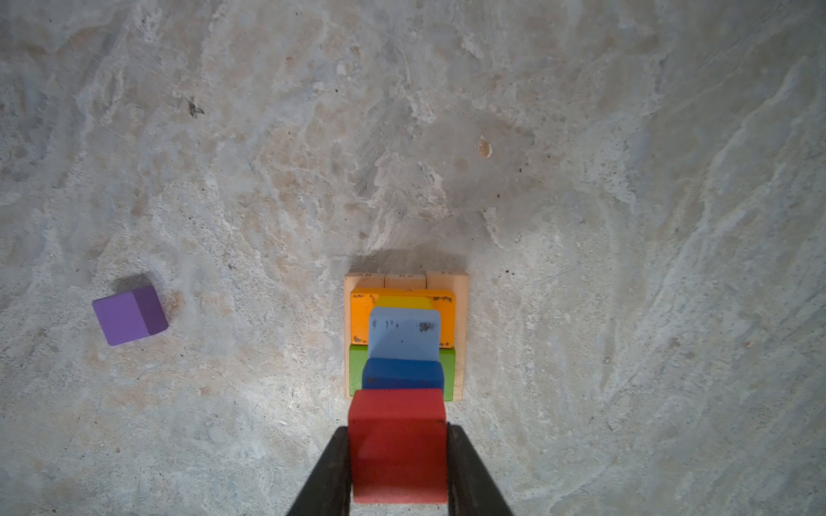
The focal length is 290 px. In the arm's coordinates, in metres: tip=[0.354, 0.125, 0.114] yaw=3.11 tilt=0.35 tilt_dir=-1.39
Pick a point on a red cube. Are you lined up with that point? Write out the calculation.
Red cube: pixel (397, 422)
Spot straight below the gripper: (395, 444)
Error right in the image ≈ 0.001 m
Error up in the image ≈ 0.010 m
Image right, in the arm's axes = (cos(yaw), sin(yaw)) = (cos(3.11), sin(3.11)) = (-1.000, 0.032)
Image up, in the arm's axes = (-sin(yaw), cos(yaw)) = (-0.032, -1.000)
Move = error right * image right + error up * image up = 0.001 * (-1.000, 0.032) + 0.010 * (-0.032, -1.000) = (-0.001, -0.010) m
Goal = tip + move = (0.354, 0.125) + (-0.001, -0.010) = (0.353, 0.115) m
Distance to move = sqrt((-0.001)^2 + (-0.010)^2) = 0.010 m
Lined up (within 0.02 m)? 0.010 < 0.02, so yes
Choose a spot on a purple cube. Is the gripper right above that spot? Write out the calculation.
Purple cube: pixel (130, 312)
Spot straight below the gripper: (395, 444)
Error right in the image ≈ -0.174 m
Error up in the image ≈ 0.020 m
Image right, in the arm's axes = (cos(yaw), sin(yaw)) = (cos(3.11), sin(3.11)) = (-1.000, 0.032)
Image up, in the arm's axes = (-sin(yaw), cos(yaw)) = (-0.032, -1.000)
Move = error right * image right + error up * image up = -0.174 * (-1.000, 0.032) + 0.020 * (-0.032, -1.000) = (0.173, -0.026) m
Goal = tip + move = (0.354, 0.125) + (0.173, -0.026) = (0.527, 0.099) m
Distance to move = sqrt(0.173^2 + (-0.026)^2) = 0.175 m
Lined up (within 0.02 m)? 0.175 >= 0.02, so no
